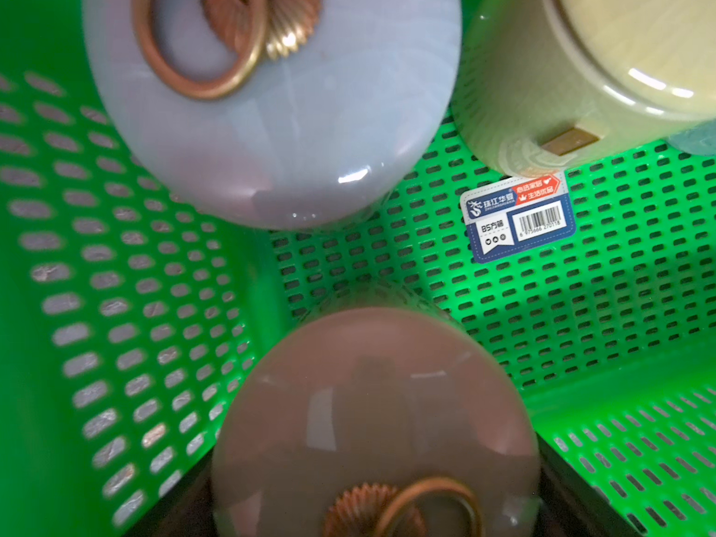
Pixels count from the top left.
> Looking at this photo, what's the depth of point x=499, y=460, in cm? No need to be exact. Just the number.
7
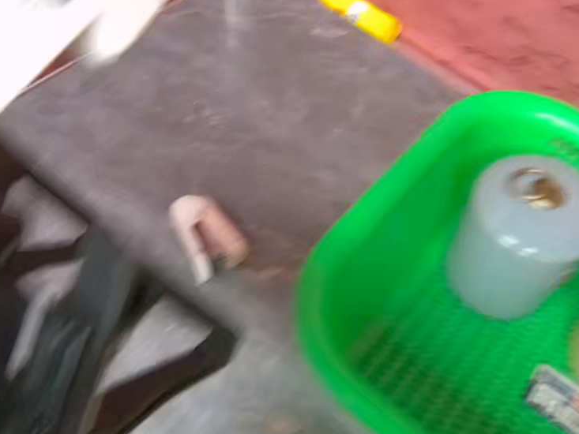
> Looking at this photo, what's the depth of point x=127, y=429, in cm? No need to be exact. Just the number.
15
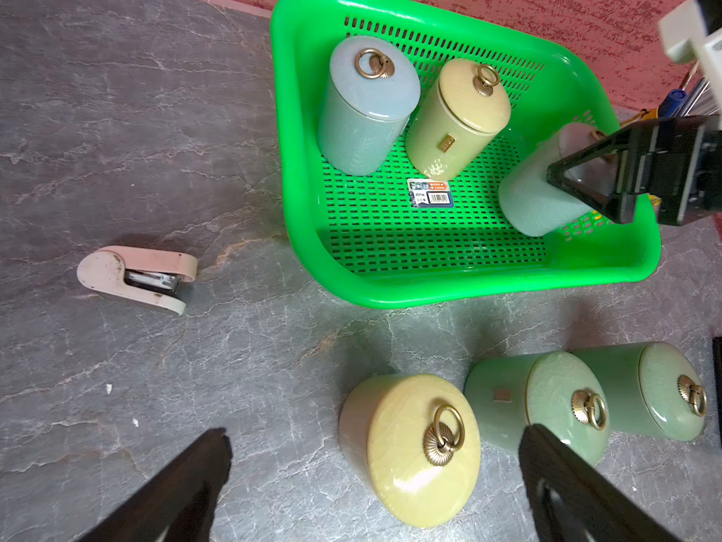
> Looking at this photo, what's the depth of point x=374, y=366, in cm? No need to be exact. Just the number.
28
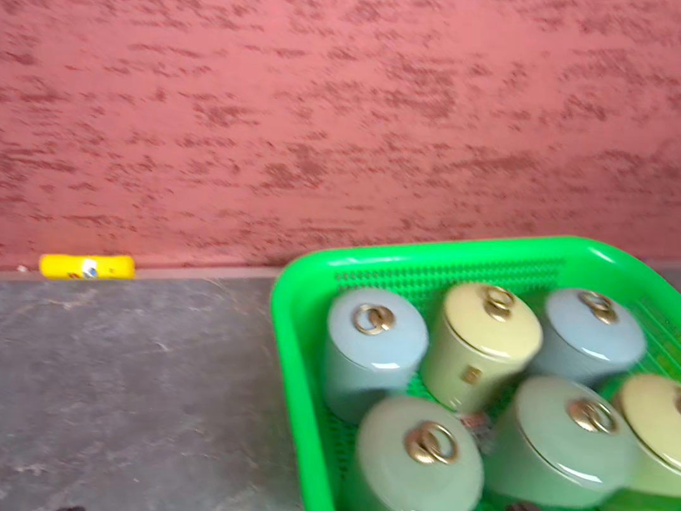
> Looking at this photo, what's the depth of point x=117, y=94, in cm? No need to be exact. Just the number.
38
